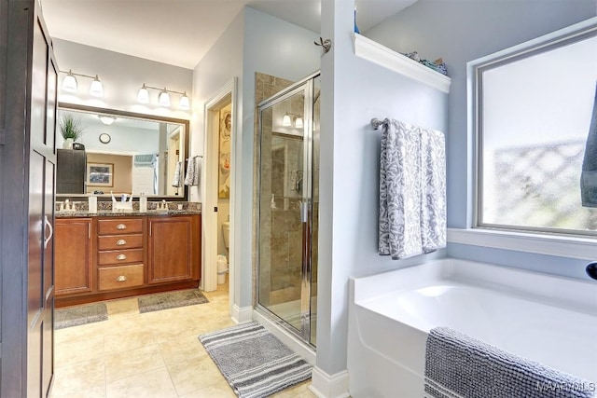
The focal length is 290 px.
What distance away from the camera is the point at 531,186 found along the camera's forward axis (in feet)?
6.14

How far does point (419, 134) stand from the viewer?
1.82 m

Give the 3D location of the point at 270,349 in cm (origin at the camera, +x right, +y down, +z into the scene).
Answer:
(-20, 106, 209)

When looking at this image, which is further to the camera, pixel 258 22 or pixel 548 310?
pixel 258 22

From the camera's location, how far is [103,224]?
2906 millimetres

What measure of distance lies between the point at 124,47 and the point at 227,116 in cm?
132

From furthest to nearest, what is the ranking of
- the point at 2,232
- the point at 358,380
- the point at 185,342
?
the point at 185,342
the point at 358,380
the point at 2,232

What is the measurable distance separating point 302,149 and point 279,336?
4.66ft

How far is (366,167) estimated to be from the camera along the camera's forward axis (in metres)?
1.71

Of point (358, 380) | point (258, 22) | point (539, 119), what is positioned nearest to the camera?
point (358, 380)

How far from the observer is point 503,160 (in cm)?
202

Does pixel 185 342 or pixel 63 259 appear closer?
pixel 185 342

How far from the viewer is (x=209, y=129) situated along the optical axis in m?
3.37

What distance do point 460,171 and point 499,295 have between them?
2.85 feet

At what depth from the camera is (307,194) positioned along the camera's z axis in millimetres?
2104

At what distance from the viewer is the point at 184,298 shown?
123 inches

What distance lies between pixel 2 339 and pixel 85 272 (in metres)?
2.27

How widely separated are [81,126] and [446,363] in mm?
3937

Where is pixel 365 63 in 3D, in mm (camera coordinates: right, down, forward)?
(386, -784, 1705)

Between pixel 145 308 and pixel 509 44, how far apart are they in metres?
3.62

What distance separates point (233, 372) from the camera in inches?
70.5

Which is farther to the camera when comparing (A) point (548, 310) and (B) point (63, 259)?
(B) point (63, 259)

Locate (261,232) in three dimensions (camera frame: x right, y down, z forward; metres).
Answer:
(-0.33, 0.30, 2.61)
